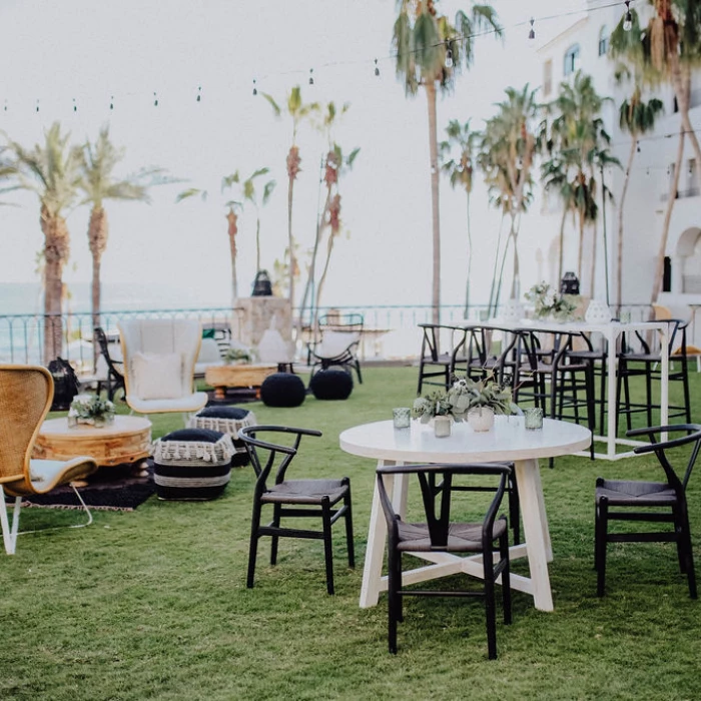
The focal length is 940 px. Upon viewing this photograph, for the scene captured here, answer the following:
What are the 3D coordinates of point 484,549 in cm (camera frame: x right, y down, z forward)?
(49, 73, 348)

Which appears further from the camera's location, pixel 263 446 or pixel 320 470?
pixel 320 470

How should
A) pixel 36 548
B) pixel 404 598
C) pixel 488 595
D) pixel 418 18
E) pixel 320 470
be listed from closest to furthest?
pixel 488 595
pixel 404 598
pixel 36 548
pixel 320 470
pixel 418 18

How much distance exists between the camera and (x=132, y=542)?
5.16 meters

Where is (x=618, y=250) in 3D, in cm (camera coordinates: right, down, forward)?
(660, -245, 2323)

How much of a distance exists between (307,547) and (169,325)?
4.62 meters

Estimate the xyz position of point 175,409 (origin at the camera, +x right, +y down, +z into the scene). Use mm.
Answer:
(-1497, 502, 8078)

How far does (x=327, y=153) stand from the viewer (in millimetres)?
27438

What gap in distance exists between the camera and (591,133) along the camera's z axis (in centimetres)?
2288

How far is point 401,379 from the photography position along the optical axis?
13.5m

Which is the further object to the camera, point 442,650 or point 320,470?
point 320,470

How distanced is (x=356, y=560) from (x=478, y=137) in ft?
86.1

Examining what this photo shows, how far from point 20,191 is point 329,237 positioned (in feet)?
39.2

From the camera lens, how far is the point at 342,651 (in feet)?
11.6

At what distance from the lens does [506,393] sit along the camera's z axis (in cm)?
428

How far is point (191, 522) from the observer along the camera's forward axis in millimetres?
5586

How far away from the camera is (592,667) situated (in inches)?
131

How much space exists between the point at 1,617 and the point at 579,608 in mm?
2438

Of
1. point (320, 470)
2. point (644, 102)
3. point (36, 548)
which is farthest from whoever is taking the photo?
point (644, 102)

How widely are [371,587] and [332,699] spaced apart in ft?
3.10

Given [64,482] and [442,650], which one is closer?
[442,650]

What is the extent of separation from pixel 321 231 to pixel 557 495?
2328 centimetres

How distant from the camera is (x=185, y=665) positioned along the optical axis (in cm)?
343
